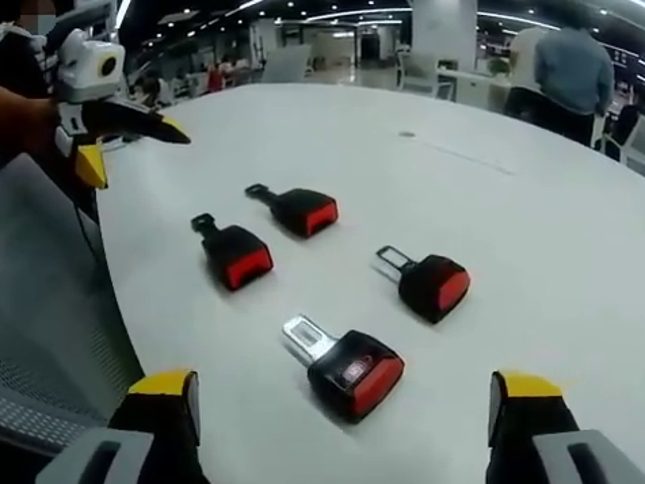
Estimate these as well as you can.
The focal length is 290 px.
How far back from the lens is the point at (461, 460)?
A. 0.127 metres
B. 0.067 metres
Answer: A.
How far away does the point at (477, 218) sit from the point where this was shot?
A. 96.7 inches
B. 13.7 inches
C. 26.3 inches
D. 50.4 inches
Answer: B.
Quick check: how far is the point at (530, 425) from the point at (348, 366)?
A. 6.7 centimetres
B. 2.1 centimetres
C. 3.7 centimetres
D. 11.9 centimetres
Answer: D.
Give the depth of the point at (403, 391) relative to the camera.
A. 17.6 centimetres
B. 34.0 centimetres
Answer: A.
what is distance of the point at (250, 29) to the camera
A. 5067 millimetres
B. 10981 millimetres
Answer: A.
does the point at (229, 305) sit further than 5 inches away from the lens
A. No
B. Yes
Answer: B.
